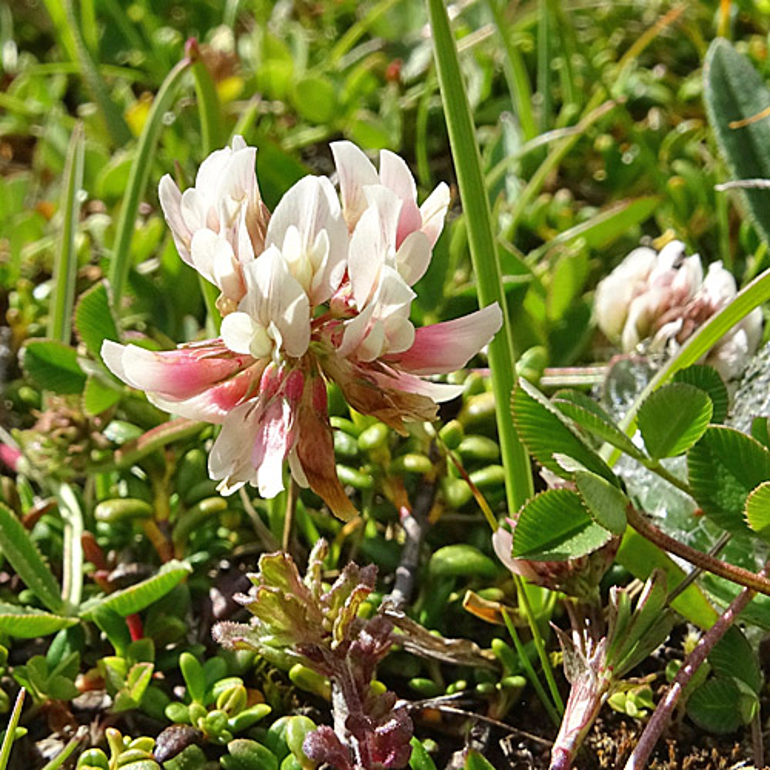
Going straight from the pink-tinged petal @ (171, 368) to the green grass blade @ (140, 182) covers 3.5 centimeters.
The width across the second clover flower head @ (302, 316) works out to 2.1 centimeters.
